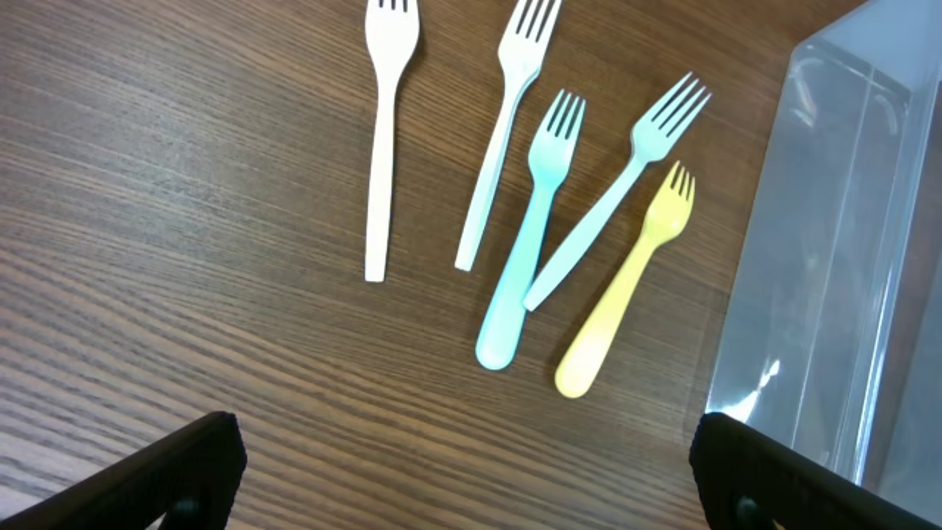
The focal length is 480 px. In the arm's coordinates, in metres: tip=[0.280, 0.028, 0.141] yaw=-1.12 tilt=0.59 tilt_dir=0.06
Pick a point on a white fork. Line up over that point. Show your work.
White fork: at (521, 52)
Going straight down, the gripper lands at: (394, 355)
Gap right in the image ≈ 0.067 m
Gap up in the image ≈ 0.171 m
Image right, in the arm's axes = (cos(yaw), sin(yaw)) = (cos(-1.12), sin(-1.12)) = (0.436, -0.900)
Image up, in the arm's axes = (-sin(yaw), cos(yaw)) = (0.900, 0.436)
Move = gap right * image right + gap up * image up = 0.067 * (0.436, -0.900) + 0.171 * (0.900, 0.436) = (0.183, 0.014) m
New position = tip + move = (0.280, 0.028) + (0.183, 0.014) = (0.463, 0.042) m
Length of the move = sqrt(0.183^2 + 0.014^2) = 0.184 m
Lined up already (within 0.02 m)? 0.184 >= 0.02, so no
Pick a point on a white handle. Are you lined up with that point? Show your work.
White handle: at (583, 234)
Going straight down, the gripper lands at: (394, 355)
Gap right in the image ≈ 0.104 m
Gap up in the image ≈ 0.066 m
Image right, in the arm's axes = (cos(yaw), sin(yaw)) = (cos(-1.12), sin(-1.12)) = (0.436, -0.900)
Image up, in the arm's axes = (-sin(yaw), cos(yaw)) = (0.900, 0.436)
Move = gap right * image right + gap up * image up = 0.104 * (0.436, -0.900) + 0.066 * (0.900, 0.436) = (0.105, -0.065) m
New position = tip + move = (0.280, 0.028) + (0.105, -0.065) = (0.385, -0.037) m
Length of the move = sqrt(0.105^2 + (-0.065)^2) = 0.123 m
Lined up (within 0.02 m)? 0.123 >= 0.02, so no
